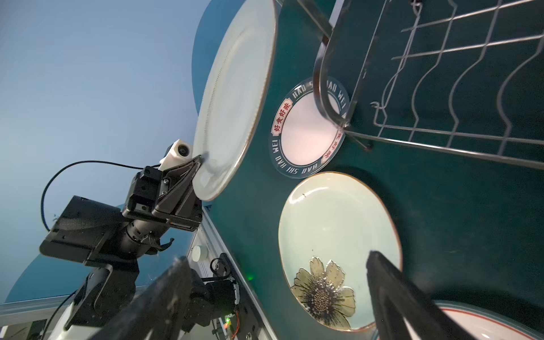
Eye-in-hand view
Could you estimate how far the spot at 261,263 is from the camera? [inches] ~16.2 in
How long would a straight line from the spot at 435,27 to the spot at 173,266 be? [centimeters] ~37.2 cm
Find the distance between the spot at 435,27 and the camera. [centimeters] ~25.2 cm
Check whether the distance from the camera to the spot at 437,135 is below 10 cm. no
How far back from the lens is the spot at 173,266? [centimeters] ~8.6 cm
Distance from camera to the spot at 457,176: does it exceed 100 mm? yes
